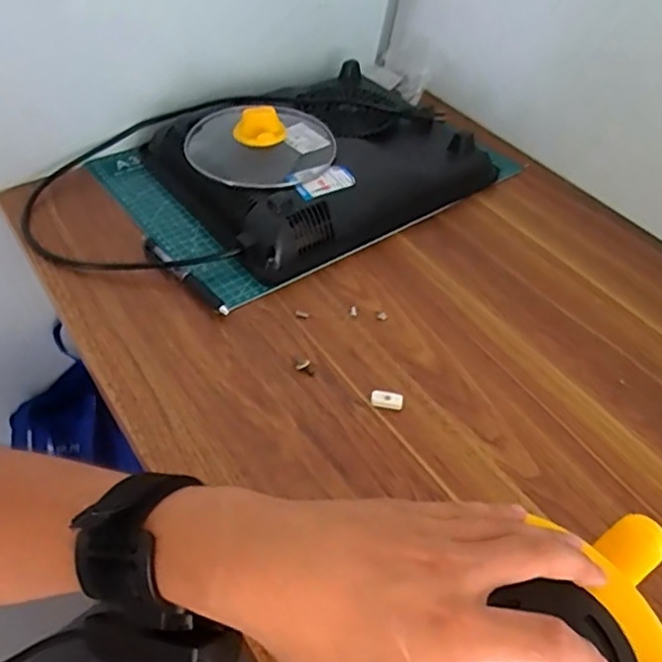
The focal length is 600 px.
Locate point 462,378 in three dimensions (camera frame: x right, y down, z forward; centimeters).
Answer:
(11.6, 4.2, 53.2)

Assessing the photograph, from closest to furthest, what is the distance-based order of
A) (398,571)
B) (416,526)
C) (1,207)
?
1. (398,571)
2. (416,526)
3. (1,207)

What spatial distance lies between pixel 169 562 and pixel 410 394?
1.020ft

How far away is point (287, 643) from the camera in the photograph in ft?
0.75

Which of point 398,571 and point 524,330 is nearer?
point 398,571

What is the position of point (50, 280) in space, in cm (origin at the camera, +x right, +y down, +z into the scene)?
(-26.5, -4.7, 57.0)

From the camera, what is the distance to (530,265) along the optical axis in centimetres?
64.6

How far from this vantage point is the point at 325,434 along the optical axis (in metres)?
0.48

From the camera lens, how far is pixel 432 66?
83.7cm

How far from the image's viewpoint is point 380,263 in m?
0.62

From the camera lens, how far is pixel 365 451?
46.9cm

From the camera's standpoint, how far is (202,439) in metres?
0.46

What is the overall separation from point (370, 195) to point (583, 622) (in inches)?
18.37

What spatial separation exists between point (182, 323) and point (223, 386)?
3.38 inches

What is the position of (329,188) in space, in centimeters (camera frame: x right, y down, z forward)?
(-0.2, -14.5, 61.5)

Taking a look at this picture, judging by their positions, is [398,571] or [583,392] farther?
[583,392]

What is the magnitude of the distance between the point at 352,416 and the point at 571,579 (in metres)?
0.24

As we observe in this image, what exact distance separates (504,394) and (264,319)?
0.737 ft

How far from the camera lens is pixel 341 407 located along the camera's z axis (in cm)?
49.6

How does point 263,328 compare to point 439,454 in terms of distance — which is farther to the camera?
point 263,328

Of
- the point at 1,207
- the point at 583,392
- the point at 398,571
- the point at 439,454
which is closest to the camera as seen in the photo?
the point at 398,571

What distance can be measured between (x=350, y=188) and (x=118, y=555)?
46.6 cm

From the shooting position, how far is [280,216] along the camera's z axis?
0.58 m
